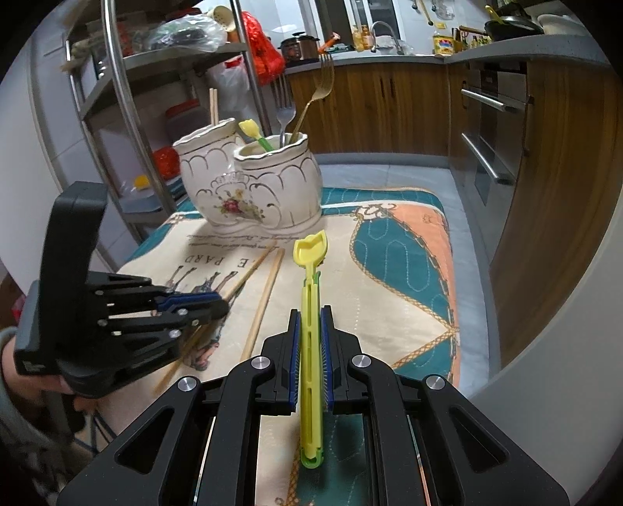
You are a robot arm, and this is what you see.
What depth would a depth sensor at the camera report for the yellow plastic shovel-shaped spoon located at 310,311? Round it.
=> About 12 cm
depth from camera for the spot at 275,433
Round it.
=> About 12 cm
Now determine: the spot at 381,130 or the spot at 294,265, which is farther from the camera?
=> The spot at 381,130
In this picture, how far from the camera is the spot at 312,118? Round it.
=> About 148 cm
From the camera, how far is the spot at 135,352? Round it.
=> About 10 cm
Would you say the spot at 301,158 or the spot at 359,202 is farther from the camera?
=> The spot at 359,202
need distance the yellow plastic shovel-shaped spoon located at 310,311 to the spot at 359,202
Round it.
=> About 20 cm
